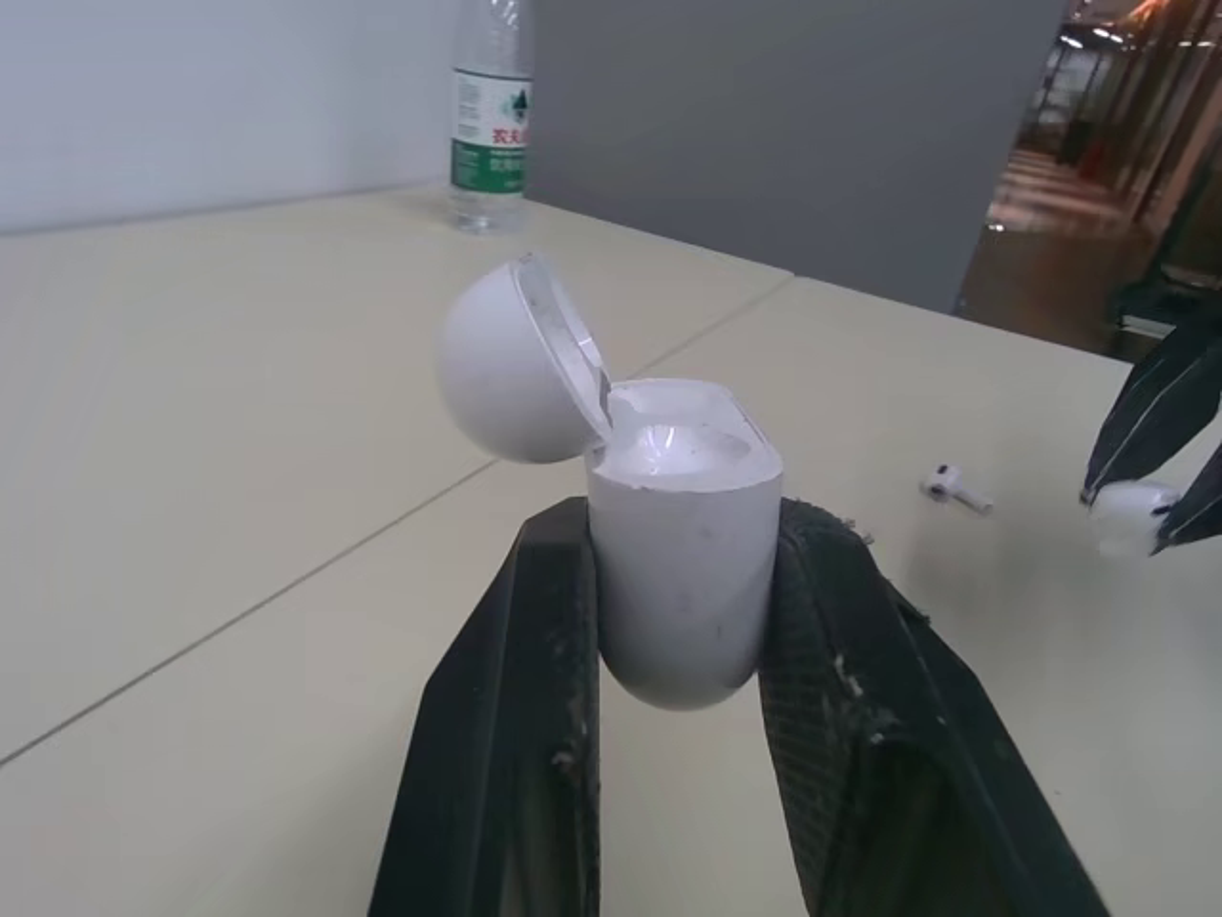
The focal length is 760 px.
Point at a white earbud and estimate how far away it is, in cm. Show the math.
Location: (1131, 511)
Opposite edges: (1136, 482), (1136, 556)
Apparent size = 556 - 482 = 74 px
Physical size ≈ 1.7 cm
Distance = focal length · physical size / apparent size = 760 · 1.7 / 74 = 17.5 cm
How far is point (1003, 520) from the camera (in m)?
0.337
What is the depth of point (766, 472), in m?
0.075
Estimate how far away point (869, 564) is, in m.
0.075
